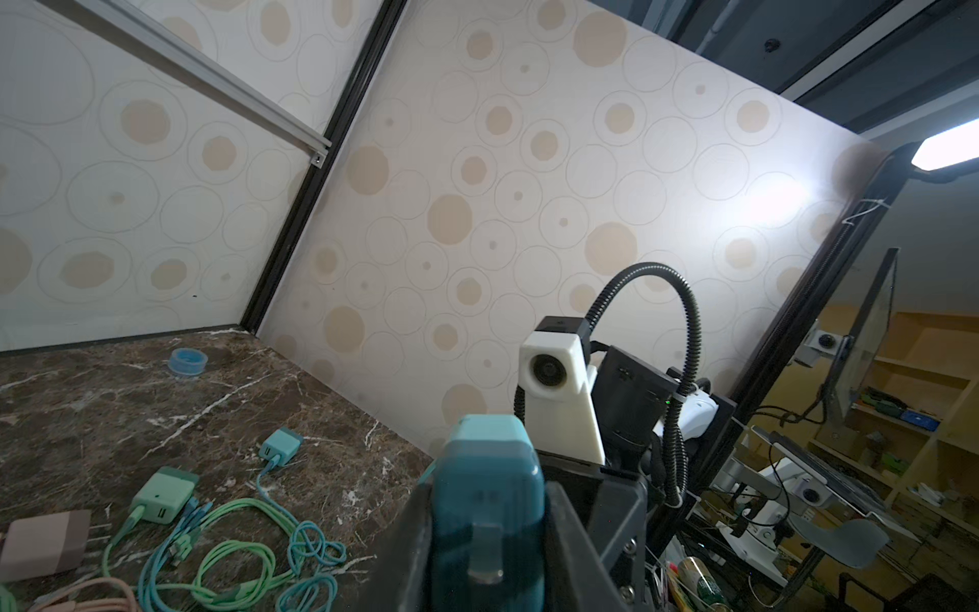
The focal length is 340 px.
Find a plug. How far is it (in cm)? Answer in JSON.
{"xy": [164, 493], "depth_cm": 36.2}
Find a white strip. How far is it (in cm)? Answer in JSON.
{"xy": [892, 20], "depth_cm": 149.6}
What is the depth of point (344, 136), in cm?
78.1
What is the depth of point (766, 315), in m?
0.691
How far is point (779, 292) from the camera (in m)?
0.685
